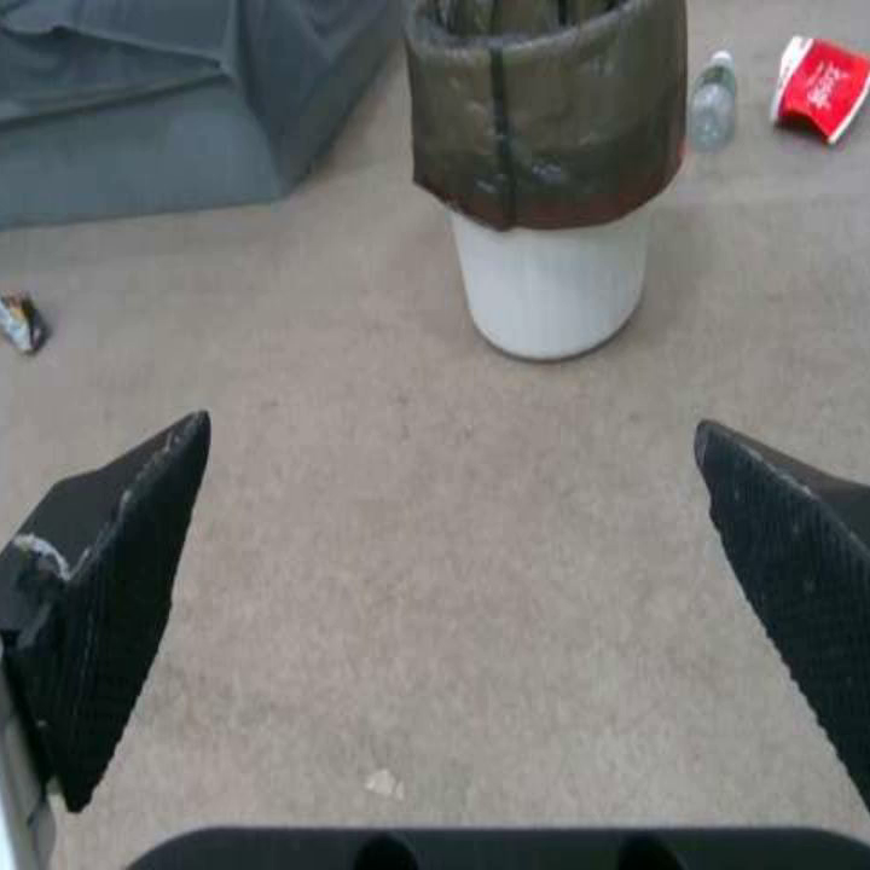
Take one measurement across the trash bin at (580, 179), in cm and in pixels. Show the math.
Real span ~ 22.9 cm
Edges: (416, 179), (671, 179)
Span in the image = 671 - 416 = 255 px
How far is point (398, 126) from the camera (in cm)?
110.8
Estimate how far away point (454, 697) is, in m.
0.433
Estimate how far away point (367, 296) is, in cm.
78.9
